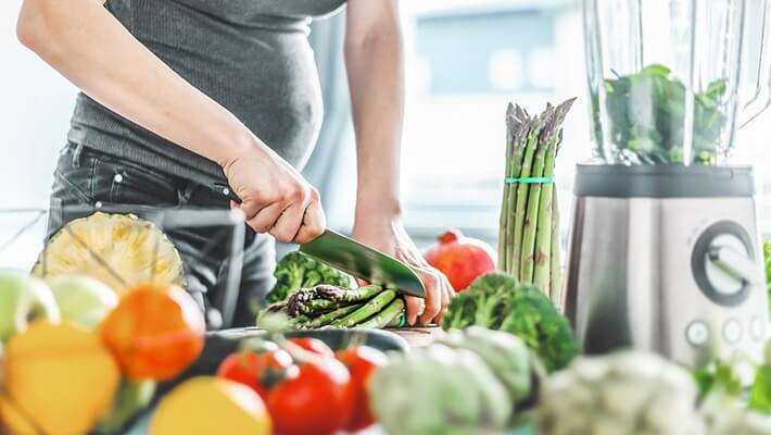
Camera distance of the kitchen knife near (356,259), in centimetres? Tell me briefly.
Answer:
Around 162cm.
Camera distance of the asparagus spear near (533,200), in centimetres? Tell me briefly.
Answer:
Around 170cm.
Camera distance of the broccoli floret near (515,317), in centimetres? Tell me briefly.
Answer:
Around 127cm.
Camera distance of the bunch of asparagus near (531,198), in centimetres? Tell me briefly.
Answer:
Around 170cm.
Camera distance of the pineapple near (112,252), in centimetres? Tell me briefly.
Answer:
Around 160cm.
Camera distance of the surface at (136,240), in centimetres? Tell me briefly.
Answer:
Around 159cm.
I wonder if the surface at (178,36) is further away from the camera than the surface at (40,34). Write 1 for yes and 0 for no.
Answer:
1
